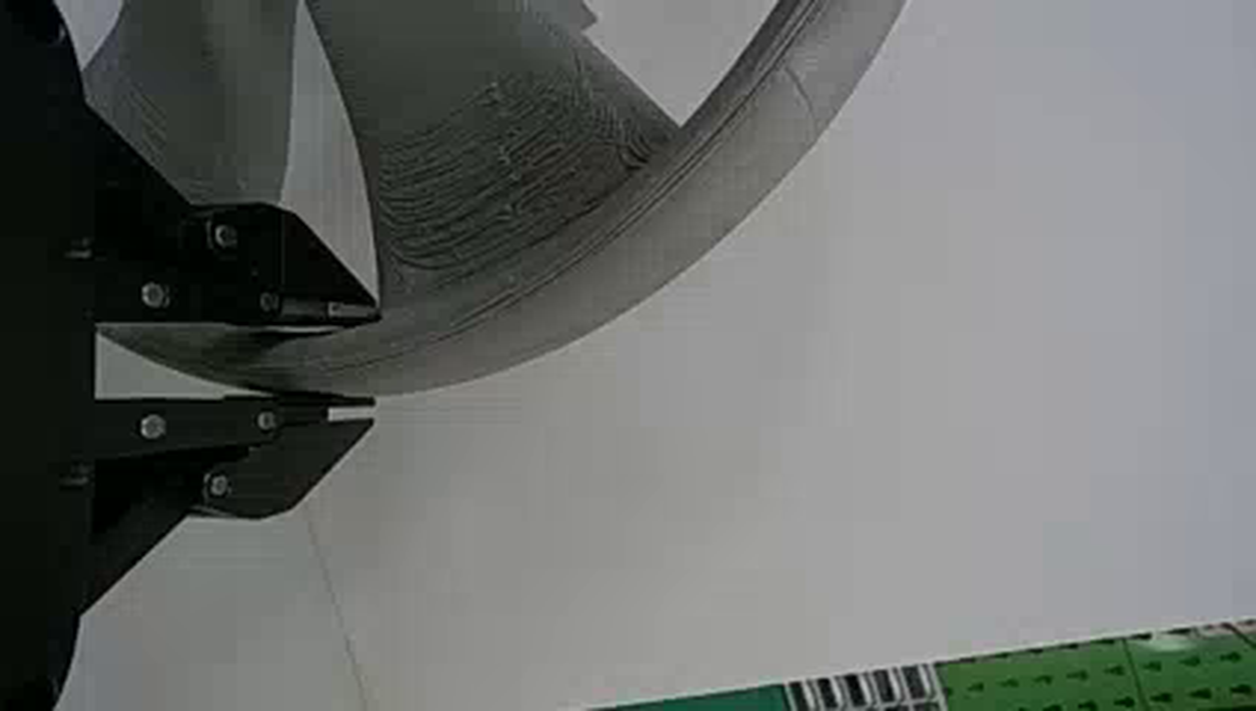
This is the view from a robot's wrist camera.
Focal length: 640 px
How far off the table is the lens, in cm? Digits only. 25.0
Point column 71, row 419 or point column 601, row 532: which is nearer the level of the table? point column 601, row 532
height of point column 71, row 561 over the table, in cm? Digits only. 19.9
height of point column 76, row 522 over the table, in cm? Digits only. 19.8
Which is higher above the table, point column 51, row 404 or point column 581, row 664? point column 51, row 404
